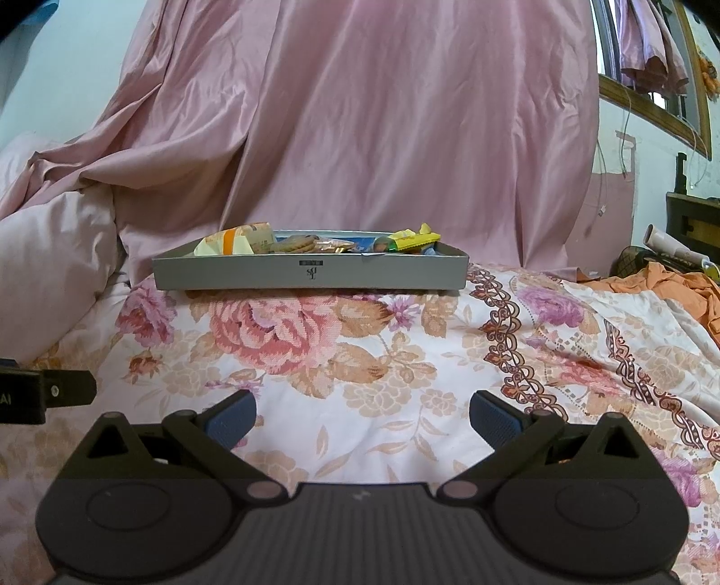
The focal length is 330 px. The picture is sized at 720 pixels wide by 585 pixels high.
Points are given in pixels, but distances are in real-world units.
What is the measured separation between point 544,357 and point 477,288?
0.112 metres

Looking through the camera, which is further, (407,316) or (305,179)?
(305,179)

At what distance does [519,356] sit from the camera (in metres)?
0.339

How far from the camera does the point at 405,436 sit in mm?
243

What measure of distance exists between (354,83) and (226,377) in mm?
579

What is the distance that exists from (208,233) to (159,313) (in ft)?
0.700

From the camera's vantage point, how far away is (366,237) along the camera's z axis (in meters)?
0.555

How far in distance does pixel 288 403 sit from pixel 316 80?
0.601m

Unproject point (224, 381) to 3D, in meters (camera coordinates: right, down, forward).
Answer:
(-0.130, 0.064, 0.290)

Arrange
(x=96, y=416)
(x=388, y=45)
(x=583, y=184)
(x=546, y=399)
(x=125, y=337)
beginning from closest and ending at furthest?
(x=96, y=416), (x=546, y=399), (x=125, y=337), (x=388, y=45), (x=583, y=184)

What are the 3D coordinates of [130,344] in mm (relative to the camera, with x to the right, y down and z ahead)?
(-261, 34, 307)

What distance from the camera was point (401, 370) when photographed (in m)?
0.317

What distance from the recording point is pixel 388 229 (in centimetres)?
60.5

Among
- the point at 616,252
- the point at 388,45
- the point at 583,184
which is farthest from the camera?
the point at 616,252

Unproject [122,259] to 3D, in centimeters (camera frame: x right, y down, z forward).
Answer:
(-37.9, -8.5, 42.2)

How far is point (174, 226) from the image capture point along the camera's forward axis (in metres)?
0.467

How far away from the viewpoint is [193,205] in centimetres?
46.5

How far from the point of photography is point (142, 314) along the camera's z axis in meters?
0.335

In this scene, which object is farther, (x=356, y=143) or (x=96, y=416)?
(x=356, y=143)

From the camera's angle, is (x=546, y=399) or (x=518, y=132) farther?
(x=518, y=132)

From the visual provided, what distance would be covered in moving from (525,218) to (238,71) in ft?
2.175

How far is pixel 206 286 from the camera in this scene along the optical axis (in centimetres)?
31.8

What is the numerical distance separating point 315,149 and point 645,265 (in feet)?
2.749
